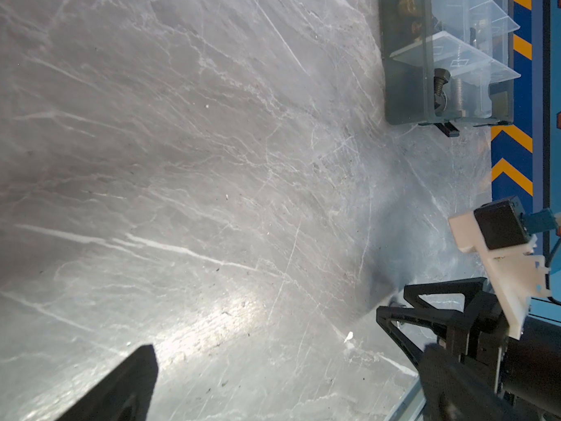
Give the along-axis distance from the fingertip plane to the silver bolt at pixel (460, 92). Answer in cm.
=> 32.2 cm along the approach axis.
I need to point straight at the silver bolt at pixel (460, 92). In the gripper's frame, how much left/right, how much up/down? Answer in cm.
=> Shift 22.3 cm right and 4.8 cm up.
